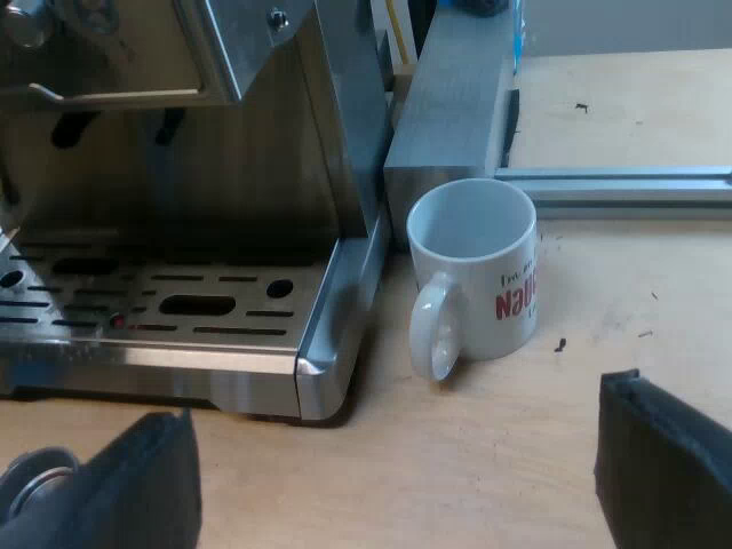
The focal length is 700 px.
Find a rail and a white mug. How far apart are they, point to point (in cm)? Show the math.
Rail: at (623, 183), depth ≈ 54.1 cm
White mug: at (475, 275), depth ≈ 42.1 cm
Gap in the image plane ≈ 14.9 cm
Depth gap = 54.1 - 42.1 = 12.0 cm
Straight-line distance = √(gap in the image plane² + depth gap²) = √(14.9² + 12.0²) = 19.1 cm
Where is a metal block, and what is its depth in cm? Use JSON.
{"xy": [452, 103], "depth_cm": 57.0}
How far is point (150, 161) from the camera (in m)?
0.509
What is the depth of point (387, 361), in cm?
49.3
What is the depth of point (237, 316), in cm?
46.9
